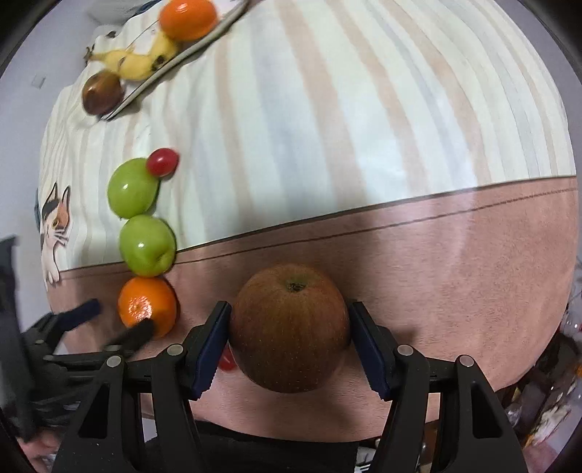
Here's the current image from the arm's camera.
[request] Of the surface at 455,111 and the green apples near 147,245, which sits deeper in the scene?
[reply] The green apples near 147,245.
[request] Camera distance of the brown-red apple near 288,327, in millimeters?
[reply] ~88 millimeters.
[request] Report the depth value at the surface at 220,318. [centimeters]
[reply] ~9.7 centimeters.
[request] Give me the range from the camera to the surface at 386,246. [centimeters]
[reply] ~13.2 centimeters.
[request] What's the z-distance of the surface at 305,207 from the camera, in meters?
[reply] ~0.143 meters.
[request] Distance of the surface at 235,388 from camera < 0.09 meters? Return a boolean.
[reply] False
